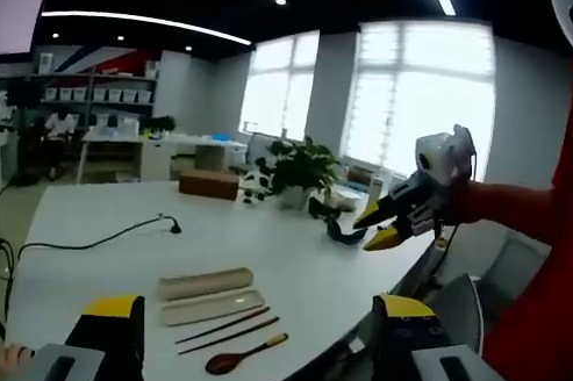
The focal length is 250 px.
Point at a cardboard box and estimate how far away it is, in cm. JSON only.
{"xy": [195, 182], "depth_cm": 118.5}
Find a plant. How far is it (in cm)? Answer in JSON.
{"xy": [306, 163], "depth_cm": 119.8}
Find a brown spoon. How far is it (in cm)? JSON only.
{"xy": [221, 364], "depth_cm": 33.1}
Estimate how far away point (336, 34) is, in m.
3.030
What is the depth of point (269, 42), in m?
4.396
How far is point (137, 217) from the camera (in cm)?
82.3
